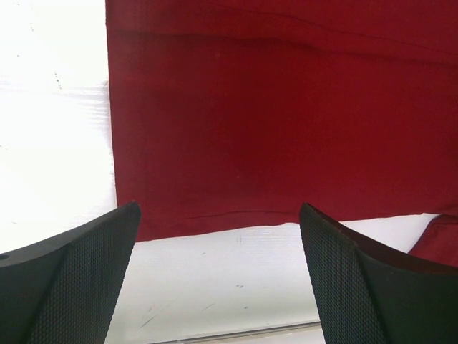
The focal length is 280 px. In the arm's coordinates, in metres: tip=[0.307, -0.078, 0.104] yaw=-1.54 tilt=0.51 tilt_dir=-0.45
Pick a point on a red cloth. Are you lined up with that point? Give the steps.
Red cloth: pixel (256, 107)
Where the gripper would land: (193, 148)
Offset right in the image ≈ 0.052 m
Offset up in the image ≈ 0.031 m
Image right, in the arm's axes = (cos(yaw), sin(yaw)) = (cos(-1.54), sin(-1.54)) = (0.031, -1.000)
Image up, in the arm's axes = (-sin(yaw), cos(yaw)) = (1.000, 0.031)
Move = offset right * image right + offset up * image up = 0.052 * (0.031, -1.000) + 0.031 * (1.000, 0.031) = (0.033, -0.051) m
Goal = tip + move = (0.307, -0.078) + (0.033, -0.051) = (0.340, -0.129) m
Length of the move = sqrt(0.033^2 + (-0.051)^2) = 0.061 m
Lined up (within 0.02 m)? 0.061 >= 0.02, so no
